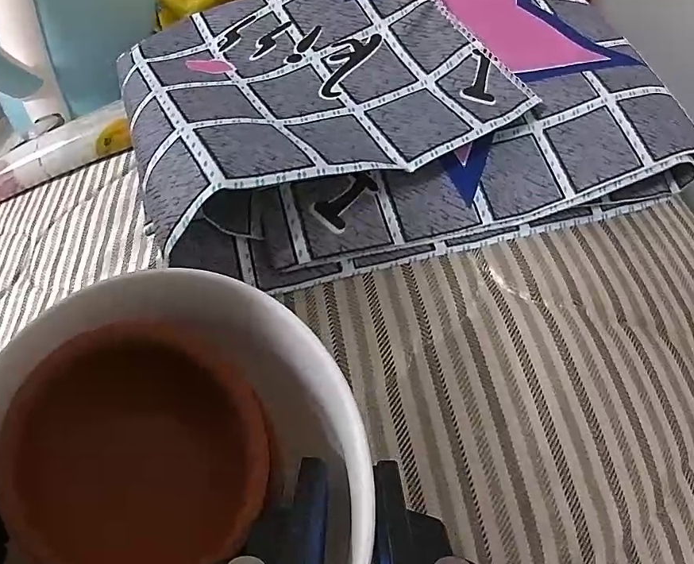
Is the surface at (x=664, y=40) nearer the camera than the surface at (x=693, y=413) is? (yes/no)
no
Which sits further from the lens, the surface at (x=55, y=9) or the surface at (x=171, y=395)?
the surface at (x=55, y=9)
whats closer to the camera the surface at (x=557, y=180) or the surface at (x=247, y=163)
the surface at (x=247, y=163)
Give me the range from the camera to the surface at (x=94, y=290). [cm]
12.5 centimetres
